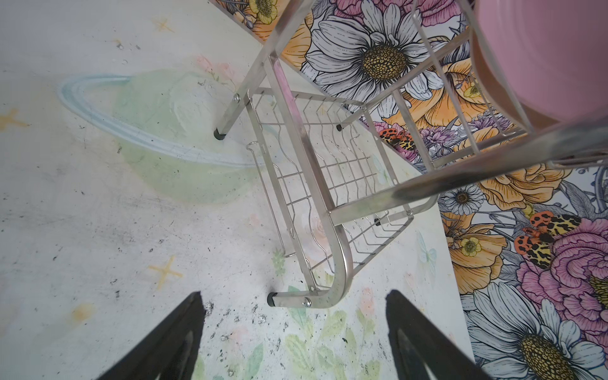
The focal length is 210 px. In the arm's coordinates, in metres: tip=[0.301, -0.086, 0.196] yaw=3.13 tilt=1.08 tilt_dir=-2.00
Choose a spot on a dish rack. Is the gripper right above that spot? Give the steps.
Dish rack: at (313, 187)
Spot straight below the gripper: (189, 304)
Gap right in the image ≈ 0.047 m
Gap up in the image ≈ 0.082 m
Image right, in the arm's axes = (cos(yaw), sin(yaw)) = (cos(3.13), sin(3.13)) = (-1.000, 0.012)
Image up, in the arm's axes = (-sin(yaw), cos(yaw)) = (-0.012, -1.000)
Move = gap right × image right + gap up × image up = 0.047 × (-1.000, 0.012) + 0.082 × (-0.012, -1.000) = (-0.048, -0.081) m
Target = tip + move = (0.301, -0.086) + (-0.048, -0.081) = (0.253, -0.167) m
Length of the move = √((-0.048)² + (-0.081)²) = 0.094 m
Lined up (within 0.02 m)? 0.094 ≥ 0.02, so no
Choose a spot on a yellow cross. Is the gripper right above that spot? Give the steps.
Yellow cross: at (165, 271)
Spot straight below the gripper: (189, 304)
Gap right in the image ≈ -0.028 m
Gap up in the image ≈ 0.029 m
Image right, in the arm's axes = (cos(yaw), sin(yaw)) = (cos(3.13), sin(3.13)) = (-1.000, 0.012)
Image up, in the arm's axes = (-sin(yaw), cos(yaw)) = (-0.012, -1.000)
Move = gap right × image right + gap up × image up = -0.028 × (-1.000, 0.012) + 0.029 × (-0.012, -1.000) = (0.028, -0.029) m
Target = tip + move = (0.301, -0.086) + (0.028, -0.029) = (0.329, -0.115) m
Length of the move = √(0.028² + (-0.029)²) = 0.040 m
Lined up (within 0.02 m)? 0.040 ≥ 0.02, so no
